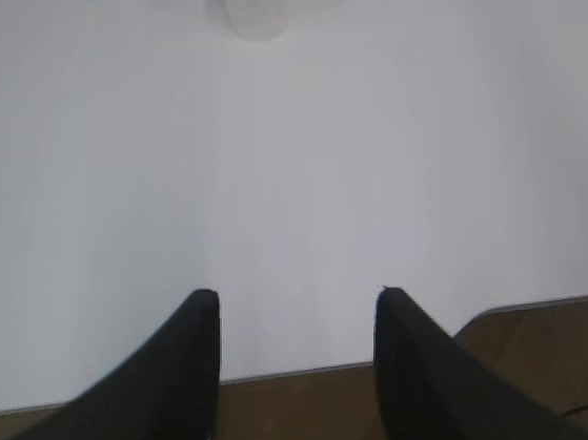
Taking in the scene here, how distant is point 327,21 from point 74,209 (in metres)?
0.272

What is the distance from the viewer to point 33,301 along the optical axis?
1.150 ft

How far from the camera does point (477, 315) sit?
1.155ft

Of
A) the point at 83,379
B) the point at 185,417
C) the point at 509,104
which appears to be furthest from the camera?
the point at 509,104

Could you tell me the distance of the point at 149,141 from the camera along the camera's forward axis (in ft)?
1.331

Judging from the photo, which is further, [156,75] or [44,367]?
[156,75]

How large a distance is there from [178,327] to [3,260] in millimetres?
318

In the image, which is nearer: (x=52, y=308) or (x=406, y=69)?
(x=52, y=308)

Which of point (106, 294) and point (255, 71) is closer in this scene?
point (106, 294)

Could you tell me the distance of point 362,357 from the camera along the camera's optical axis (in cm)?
34.0

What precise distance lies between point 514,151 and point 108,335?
325mm

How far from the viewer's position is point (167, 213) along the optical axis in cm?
37.9

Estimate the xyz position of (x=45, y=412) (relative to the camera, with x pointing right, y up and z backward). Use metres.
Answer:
(-0.152, -0.118, -0.326)

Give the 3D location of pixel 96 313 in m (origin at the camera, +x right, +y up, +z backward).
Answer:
(-0.132, -0.062, -0.349)

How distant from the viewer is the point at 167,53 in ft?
1.462

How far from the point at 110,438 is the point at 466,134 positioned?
392 millimetres

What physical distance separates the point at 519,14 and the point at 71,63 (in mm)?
399

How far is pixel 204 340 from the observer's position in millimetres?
102

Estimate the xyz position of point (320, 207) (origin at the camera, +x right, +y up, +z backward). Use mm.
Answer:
(19, 9, -383)

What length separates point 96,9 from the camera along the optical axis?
1.525 ft

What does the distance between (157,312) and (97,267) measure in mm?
55

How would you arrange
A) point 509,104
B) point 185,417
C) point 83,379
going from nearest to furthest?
1. point 185,417
2. point 83,379
3. point 509,104

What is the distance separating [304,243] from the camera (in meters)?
0.371
